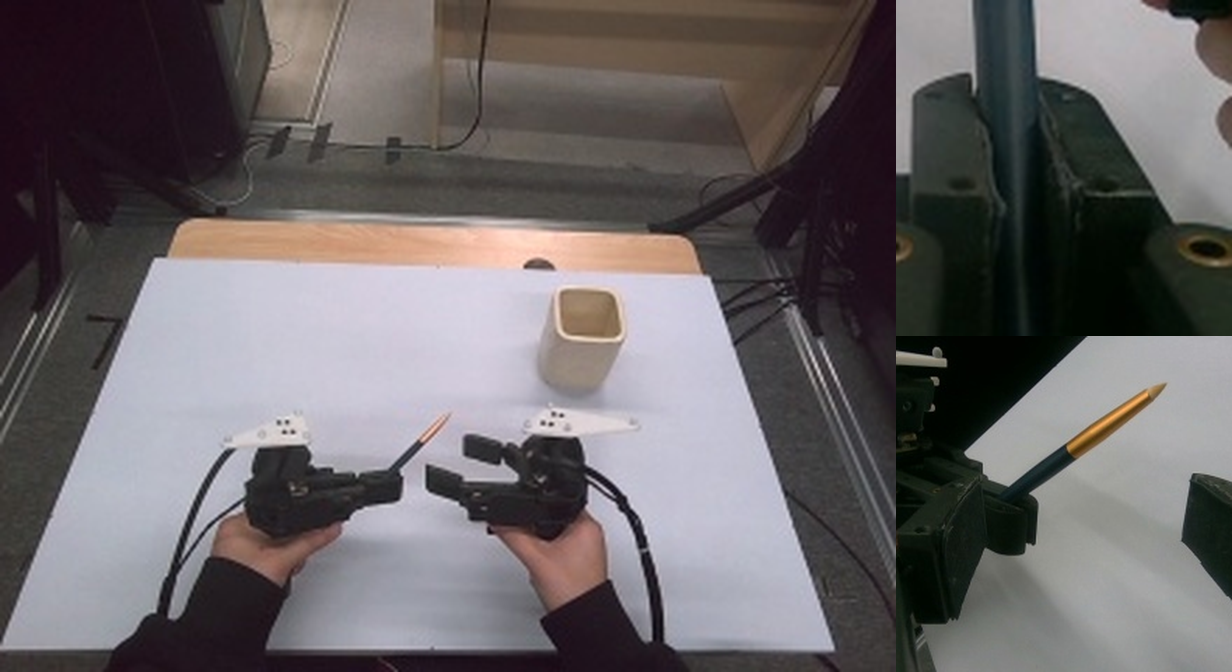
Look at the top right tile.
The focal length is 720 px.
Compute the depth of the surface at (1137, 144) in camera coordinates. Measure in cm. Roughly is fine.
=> I'd say 35 cm.
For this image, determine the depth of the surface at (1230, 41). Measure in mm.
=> Roughly 212 mm from the viewpoint.
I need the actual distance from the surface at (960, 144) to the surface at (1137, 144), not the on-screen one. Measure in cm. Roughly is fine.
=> Approximately 26 cm.
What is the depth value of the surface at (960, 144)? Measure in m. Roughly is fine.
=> 0.09 m from the camera.
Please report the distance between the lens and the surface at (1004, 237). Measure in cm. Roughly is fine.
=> Approximately 9 cm.
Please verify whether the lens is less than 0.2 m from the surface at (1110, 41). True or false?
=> False.
